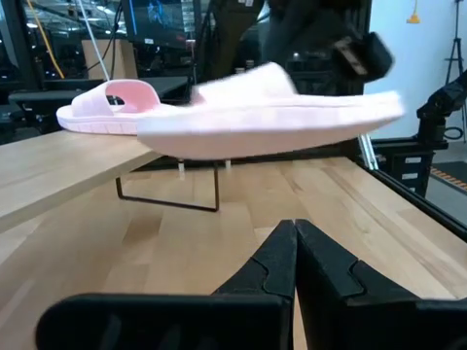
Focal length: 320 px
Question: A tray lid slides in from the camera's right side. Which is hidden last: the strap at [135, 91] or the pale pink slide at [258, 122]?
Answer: The strap.

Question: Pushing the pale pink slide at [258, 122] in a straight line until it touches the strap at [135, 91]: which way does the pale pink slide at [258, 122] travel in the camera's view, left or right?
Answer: Left.

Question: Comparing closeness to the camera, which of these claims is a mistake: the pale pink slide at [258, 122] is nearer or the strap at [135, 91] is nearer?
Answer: The strap is nearer.

